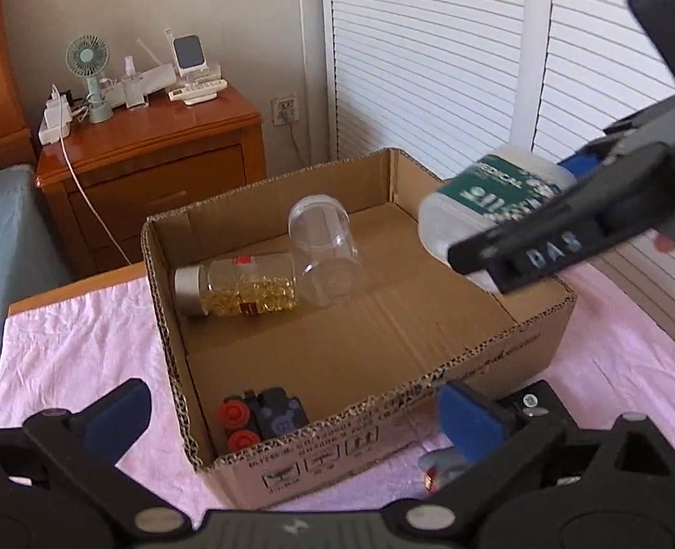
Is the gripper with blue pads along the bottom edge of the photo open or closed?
It's open.
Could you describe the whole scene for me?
An open carton sits on a pink cloth, holding a clear cup, a jar of golden capsules and a small dark toy-like item with red wheels. A robotic arm at the right holds a white container with a green label over the carton's edge. Behind are a wooden nightstand with a fan and other small items, and white louvered doors.
Could you estimate how far the spot at (576, 253) is from the camera (cm)? Tell me briefly.
15 centimetres, roughly.
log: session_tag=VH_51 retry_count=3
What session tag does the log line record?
VH_51
Quick one: how much further out is the pink-clothed counter located at (72, 347) than the spot located at (492, 193) (cm)? Tell me briefly.
Close to 11 centimetres.
How far does the camera sit from the spot at (476, 325) (cm)? Tell me briefly.
34 centimetres or so.
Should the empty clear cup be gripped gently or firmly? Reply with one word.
Gently
